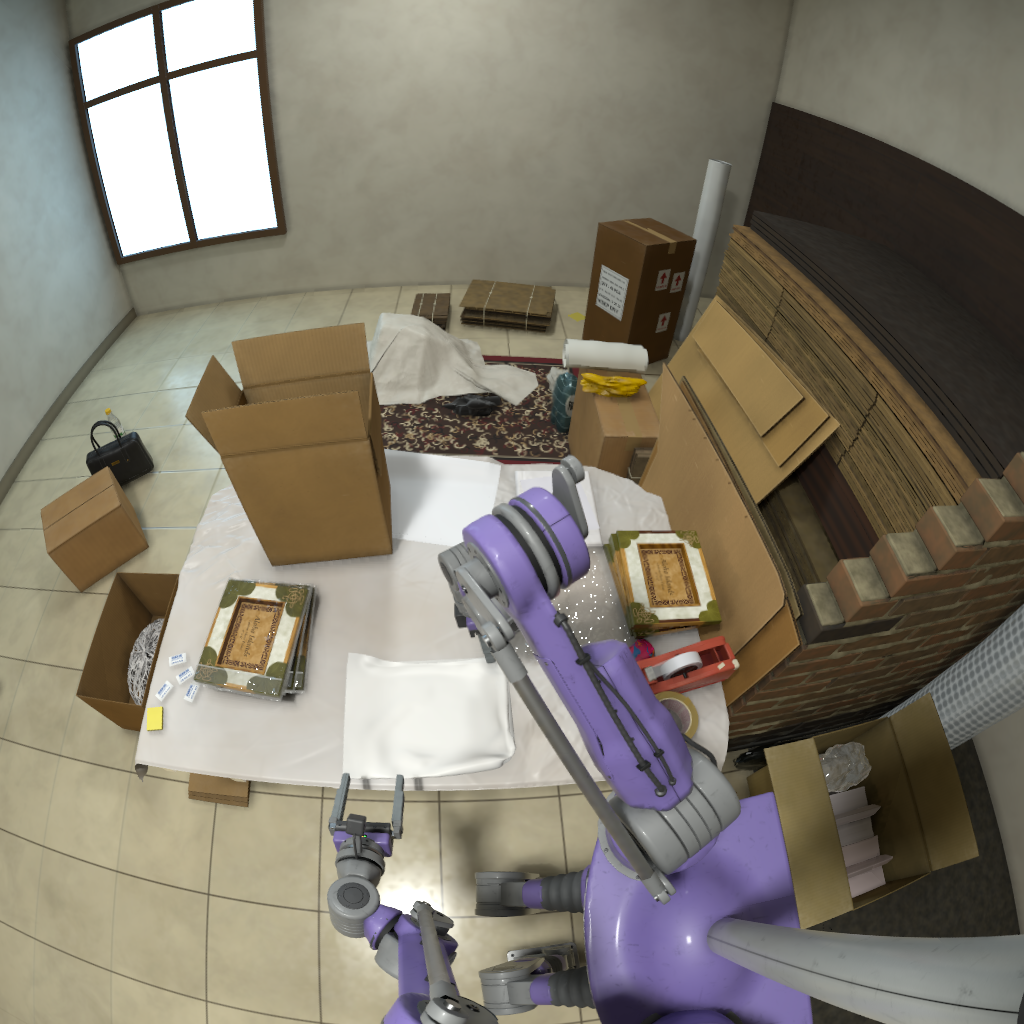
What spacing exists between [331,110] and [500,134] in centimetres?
99.3

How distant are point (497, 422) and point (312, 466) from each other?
147.0cm

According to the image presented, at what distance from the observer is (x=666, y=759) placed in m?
0.466

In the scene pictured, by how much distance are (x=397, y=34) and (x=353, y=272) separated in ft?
5.152

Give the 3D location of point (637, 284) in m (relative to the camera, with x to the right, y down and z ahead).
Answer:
(0.583, -1.057, 2.274)

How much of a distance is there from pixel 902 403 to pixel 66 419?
3.750 metres

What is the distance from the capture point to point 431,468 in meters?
1.330

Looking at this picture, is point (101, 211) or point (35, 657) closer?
point (35, 657)

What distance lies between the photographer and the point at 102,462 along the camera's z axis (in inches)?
72.37

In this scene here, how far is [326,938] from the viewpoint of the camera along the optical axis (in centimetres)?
100.7

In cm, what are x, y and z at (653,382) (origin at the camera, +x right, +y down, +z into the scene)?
(73.1, -66.9, 262.8)

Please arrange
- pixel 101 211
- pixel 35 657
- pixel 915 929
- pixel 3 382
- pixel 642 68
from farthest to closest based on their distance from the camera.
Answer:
pixel 101 211, pixel 642 68, pixel 3 382, pixel 35 657, pixel 915 929

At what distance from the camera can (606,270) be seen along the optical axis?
2397mm

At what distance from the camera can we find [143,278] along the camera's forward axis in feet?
9.429

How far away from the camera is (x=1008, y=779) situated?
3.709 ft

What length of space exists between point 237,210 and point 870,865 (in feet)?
13.783

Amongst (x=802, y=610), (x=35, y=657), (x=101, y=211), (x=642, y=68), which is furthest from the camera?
(x=101, y=211)

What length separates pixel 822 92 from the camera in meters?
1.864

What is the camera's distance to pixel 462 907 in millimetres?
1104

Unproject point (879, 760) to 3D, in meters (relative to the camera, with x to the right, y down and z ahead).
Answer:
(0.987, 0.667, 1.082)

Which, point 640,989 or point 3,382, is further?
point 3,382

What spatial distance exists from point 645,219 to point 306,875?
3052mm

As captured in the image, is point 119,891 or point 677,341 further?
point 677,341
